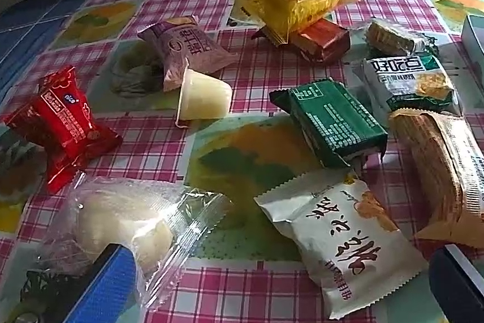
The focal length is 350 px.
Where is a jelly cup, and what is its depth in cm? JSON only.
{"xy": [200, 98], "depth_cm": 24.4}
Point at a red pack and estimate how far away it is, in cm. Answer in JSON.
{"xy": [58, 126], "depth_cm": 21.6}
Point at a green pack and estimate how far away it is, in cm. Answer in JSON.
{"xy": [329, 120], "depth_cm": 22.2}
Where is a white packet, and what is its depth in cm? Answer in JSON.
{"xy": [341, 239], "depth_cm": 17.5}
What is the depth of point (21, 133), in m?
0.220
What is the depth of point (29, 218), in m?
0.211
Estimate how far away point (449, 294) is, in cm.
9.0
